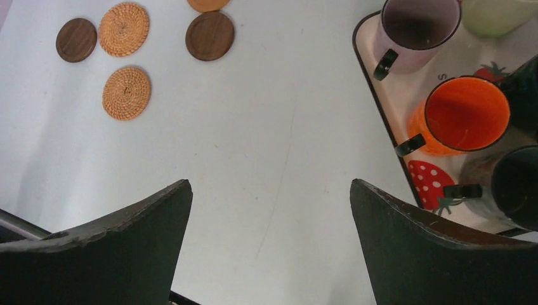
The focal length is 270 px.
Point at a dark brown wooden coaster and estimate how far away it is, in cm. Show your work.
Location: (77, 34)
Endpoints: (66, 60), (86, 20)
Apparent size = sqrt((86 - 66)^2 + (60 - 20)^2) = 45 px
Physical size ≈ 8.9 cm
Distance = focal length * physical size / apparent size = 270 * 8.9 / 45 = 53.4 cm
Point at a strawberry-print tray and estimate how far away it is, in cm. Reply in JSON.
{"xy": [486, 58], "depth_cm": 38.5}
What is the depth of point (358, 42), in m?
0.43
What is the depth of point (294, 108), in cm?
43.2
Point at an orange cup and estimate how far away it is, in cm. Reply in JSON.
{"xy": [458, 121], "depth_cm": 37.6}
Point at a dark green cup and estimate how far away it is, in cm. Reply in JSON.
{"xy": [518, 85], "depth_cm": 31.0}
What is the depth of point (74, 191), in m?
0.49
